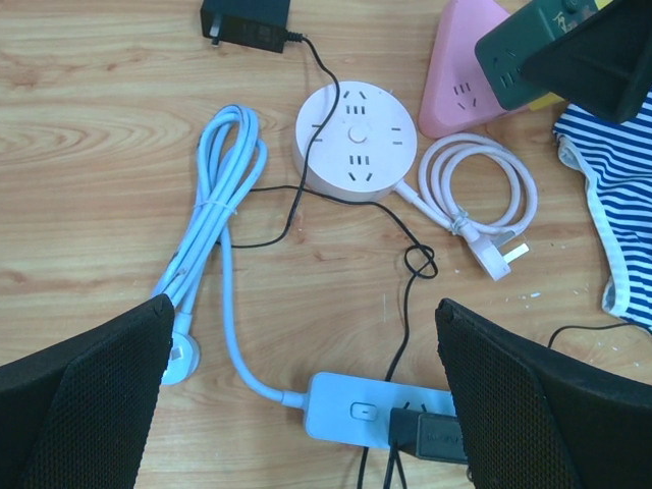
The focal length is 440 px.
Query: Tell which is farther away: the spot at (378, 58) or the spot at (265, 334).
Result: The spot at (378, 58).
Query: How far away does the spot at (178, 179) sit from the point where this was shot, in inches?
Result: About 13.8 inches.
Query: How far is the spot at (344, 149) from where the picture was taken, in inches?
Result: About 13.8 inches.
Query: How far would I have to move to get from the spot at (433, 288) to the spot at (313, 98) in a straight line, in inches?
Result: About 7.2 inches.
Query: From the camera, how far is the spot at (328, 418), in inches?
Result: About 11.5 inches.
Query: Depth of the spot at (433, 288) from the viewer, in inches?
Result: About 14.3 inches.
Query: What's the z-distance of the spot at (313, 98) from the camera, in inches?
Result: About 14.1 inches.
